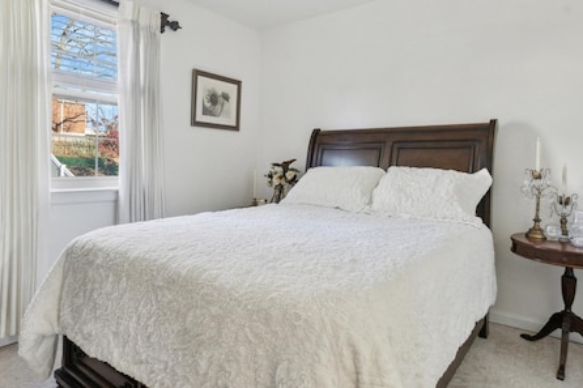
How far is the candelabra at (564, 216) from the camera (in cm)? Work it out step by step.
Opposite edges: (571, 193), (560, 238)
Physical size ≈ 28.8 cm
Apparent size = sqrt((571 - 560)^2 + (238 - 193)^2) = 46 px
Focal length ≈ 370 px
Depth = focal length * physical size / apparent size = 370 * 28.8 / 46 = 231.7 cm
